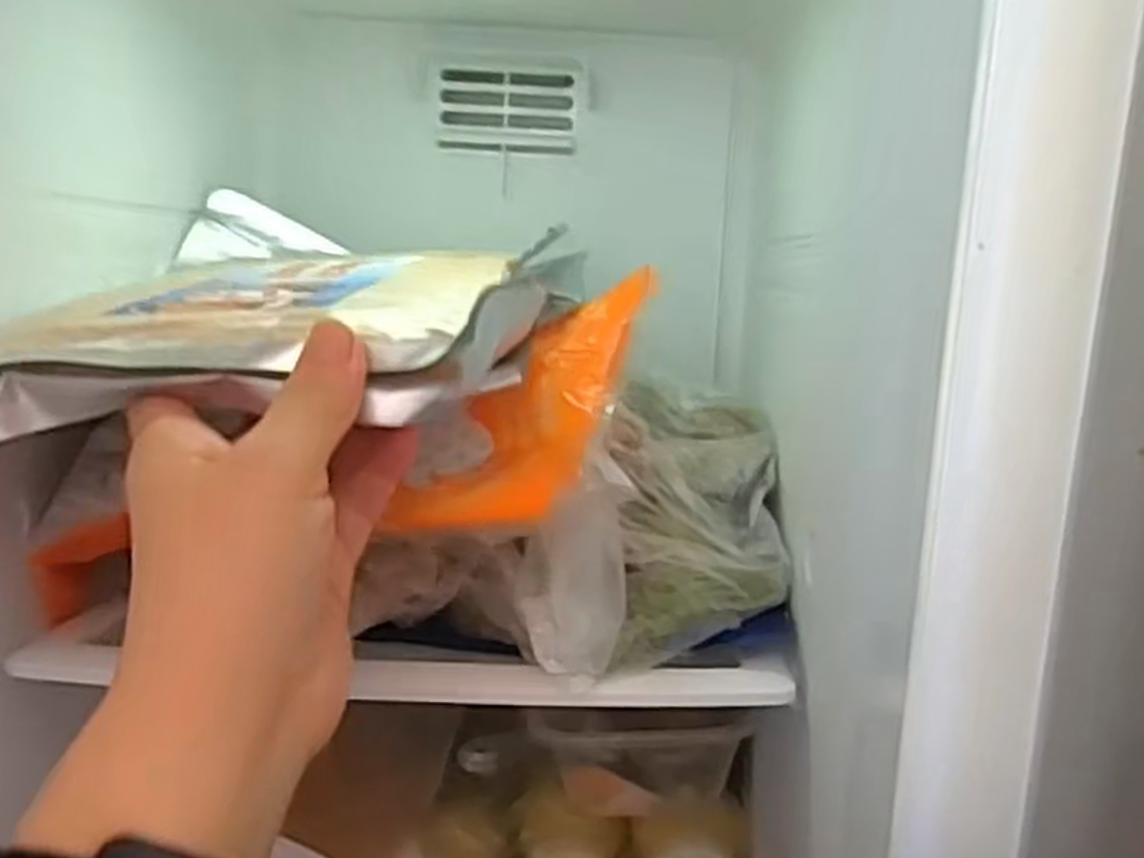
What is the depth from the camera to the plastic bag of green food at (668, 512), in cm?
43.6
